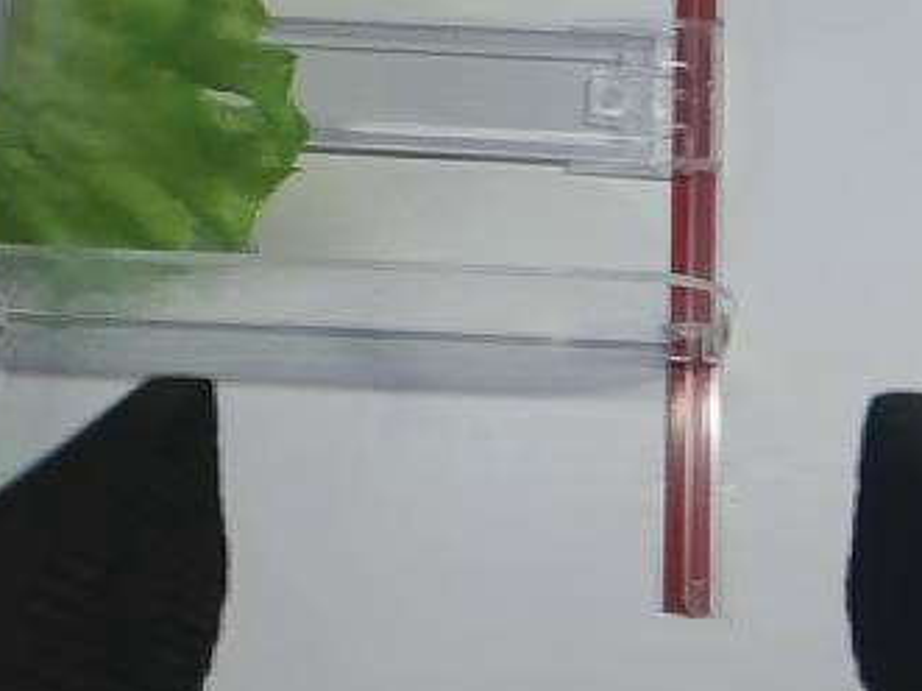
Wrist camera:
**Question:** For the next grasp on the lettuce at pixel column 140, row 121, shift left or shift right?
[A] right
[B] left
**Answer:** [B] left

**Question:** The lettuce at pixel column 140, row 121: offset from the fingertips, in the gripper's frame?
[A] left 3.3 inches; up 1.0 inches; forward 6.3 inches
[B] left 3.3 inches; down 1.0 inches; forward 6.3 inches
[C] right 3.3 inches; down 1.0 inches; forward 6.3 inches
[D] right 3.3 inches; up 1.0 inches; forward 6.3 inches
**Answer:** [B] left 3.3 inches; down 1.0 inches; forward 6.3 inches

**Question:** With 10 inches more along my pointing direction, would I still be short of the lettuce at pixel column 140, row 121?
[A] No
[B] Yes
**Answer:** [A] No

